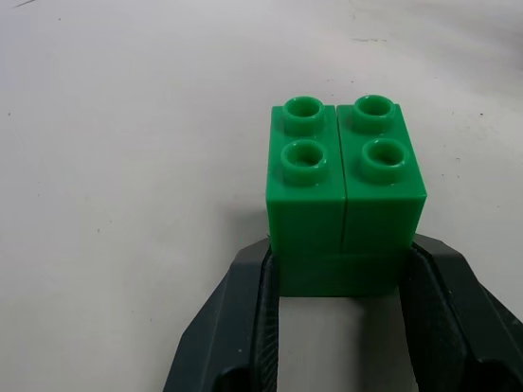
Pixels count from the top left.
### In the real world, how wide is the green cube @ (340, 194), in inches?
1.3 in

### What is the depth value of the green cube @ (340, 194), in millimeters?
77 mm

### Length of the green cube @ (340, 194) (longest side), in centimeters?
4.9 cm

